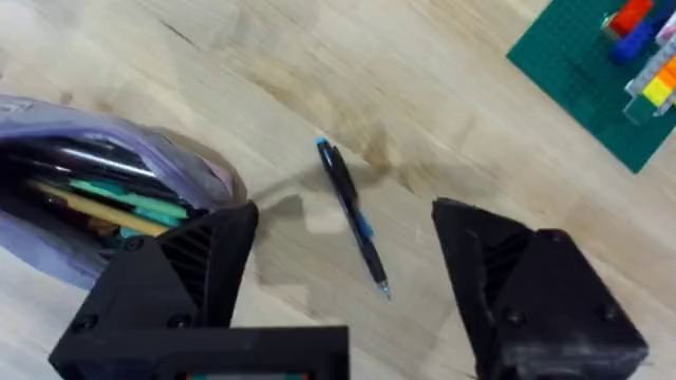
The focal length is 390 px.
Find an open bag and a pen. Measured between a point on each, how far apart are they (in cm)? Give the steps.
Open bag: at (100, 185), depth ≈ 27.7 cm
Pen: at (354, 221), depth ≈ 32.2 cm
Offset across the image ≈ 18.6 cm
Depth offset = 32.2 − 27.7 = 4.5 cm
Distance = √(offset across the image² + depth offset²) = √(18.6² + 4.5²) = 19.1 cm
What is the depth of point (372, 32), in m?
0.33
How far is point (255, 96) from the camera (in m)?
0.32
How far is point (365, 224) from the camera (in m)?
0.32
